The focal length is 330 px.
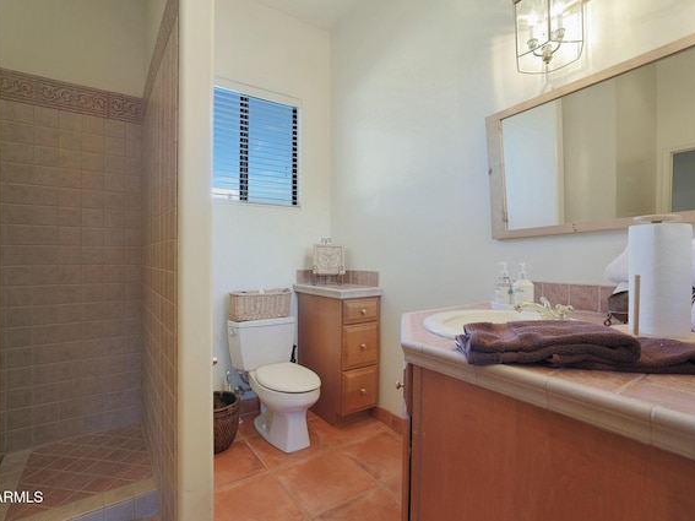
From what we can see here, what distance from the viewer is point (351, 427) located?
85.8 inches

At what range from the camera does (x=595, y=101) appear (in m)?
1.28

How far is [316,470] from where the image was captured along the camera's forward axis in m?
1.76

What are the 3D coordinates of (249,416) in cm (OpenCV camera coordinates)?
(-69, 110, 234)

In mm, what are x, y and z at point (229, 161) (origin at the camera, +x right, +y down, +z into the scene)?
(-843, -712, 2381)

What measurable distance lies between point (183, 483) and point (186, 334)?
1.48ft

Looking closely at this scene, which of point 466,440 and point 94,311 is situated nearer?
point 466,440

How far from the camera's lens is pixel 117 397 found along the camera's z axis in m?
1.87

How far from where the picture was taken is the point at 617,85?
1.23 metres

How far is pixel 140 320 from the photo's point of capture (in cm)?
193

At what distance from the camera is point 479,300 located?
5.52 feet

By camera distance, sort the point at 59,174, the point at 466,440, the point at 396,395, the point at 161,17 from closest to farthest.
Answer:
the point at 466,440, the point at 161,17, the point at 59,174, the point at 396,395

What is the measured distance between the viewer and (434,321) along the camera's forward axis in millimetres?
1021

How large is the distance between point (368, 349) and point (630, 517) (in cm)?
178

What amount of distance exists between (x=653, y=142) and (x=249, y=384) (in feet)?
7.70

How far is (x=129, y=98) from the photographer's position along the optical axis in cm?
191

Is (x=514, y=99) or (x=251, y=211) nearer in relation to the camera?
(x=514, y=99)

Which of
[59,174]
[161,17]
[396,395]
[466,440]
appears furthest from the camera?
[396,395]

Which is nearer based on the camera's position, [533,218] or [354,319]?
[533,218]

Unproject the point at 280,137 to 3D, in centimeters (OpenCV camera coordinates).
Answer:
(-52, -96, 259)

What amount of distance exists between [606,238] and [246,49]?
2.50 m

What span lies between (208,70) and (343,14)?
205 cm

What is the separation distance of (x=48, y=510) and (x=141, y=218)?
1366 millimetres
